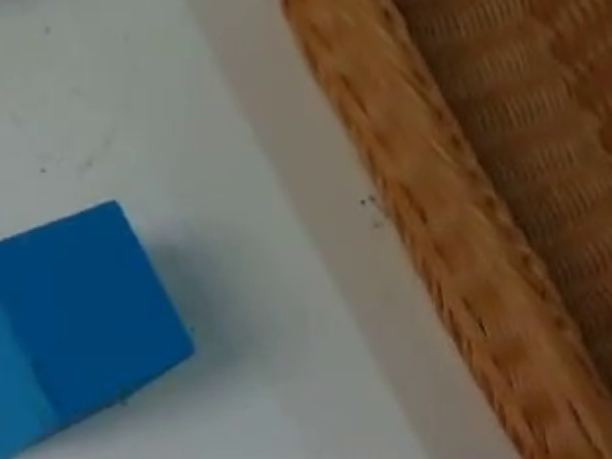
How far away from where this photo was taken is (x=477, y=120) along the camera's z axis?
0.531 meters

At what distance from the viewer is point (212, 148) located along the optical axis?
1.466 ft

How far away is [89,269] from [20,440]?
50 millimetres

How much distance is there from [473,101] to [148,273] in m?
0.236

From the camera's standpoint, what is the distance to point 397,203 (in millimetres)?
471

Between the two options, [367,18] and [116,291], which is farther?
[367,18]

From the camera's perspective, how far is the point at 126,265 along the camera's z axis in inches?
13.44

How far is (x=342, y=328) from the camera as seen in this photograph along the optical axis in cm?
44.4

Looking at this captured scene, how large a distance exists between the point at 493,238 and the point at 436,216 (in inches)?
1.55

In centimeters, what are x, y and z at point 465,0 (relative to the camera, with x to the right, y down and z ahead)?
(7.4, -10.6, 56.3)

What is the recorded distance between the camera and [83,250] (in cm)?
33.7

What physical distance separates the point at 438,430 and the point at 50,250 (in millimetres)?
182

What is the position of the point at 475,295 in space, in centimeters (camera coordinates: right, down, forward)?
(6.3, 2.4, 44.9)

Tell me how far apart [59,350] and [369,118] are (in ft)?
0.608

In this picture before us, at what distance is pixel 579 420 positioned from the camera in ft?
1.363

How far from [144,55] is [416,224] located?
4.80 inches

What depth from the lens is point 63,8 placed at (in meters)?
0.436

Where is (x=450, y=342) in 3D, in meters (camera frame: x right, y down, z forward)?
(0.056, 0.044, 0.471)

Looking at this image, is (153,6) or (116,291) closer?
(116,291)

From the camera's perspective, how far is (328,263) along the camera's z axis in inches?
17.88
